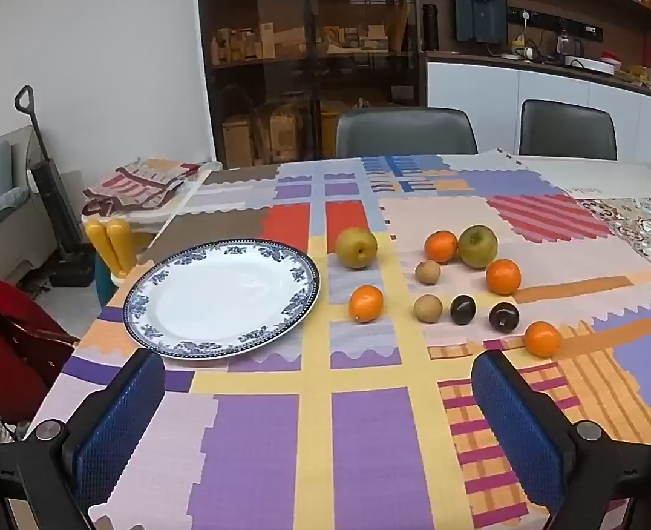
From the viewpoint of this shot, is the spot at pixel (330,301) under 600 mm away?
Yes
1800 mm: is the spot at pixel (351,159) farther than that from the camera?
No
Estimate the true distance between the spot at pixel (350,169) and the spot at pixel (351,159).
Around 82 mm
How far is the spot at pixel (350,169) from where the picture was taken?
Around 771 mm
